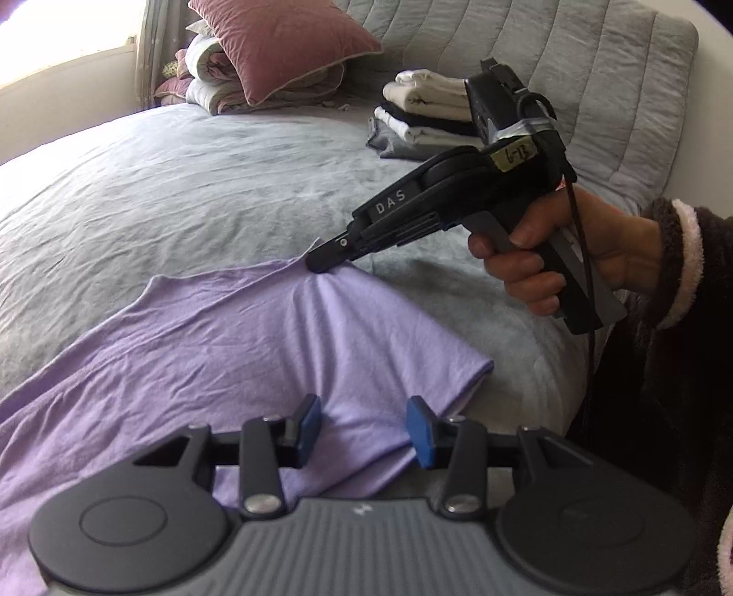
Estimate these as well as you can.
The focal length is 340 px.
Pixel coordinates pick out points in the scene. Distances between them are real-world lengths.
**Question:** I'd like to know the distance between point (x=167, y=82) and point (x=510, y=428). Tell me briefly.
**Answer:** About 2434 millimetres, straight-line.

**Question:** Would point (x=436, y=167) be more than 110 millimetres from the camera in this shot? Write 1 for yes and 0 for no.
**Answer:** 1

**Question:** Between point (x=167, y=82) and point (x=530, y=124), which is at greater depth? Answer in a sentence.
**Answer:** Point (x=167, y=82) is deeper.

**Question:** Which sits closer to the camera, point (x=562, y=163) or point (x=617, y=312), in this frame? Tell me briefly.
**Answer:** Going with point (x=562, y=163).

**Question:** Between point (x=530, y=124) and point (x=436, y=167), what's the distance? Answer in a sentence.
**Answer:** That's roughly 62 millimetres.

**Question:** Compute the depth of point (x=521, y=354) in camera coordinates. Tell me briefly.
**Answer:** Looks like 214 millimetres.

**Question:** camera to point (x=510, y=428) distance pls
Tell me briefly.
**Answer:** Around 172 millimetres.

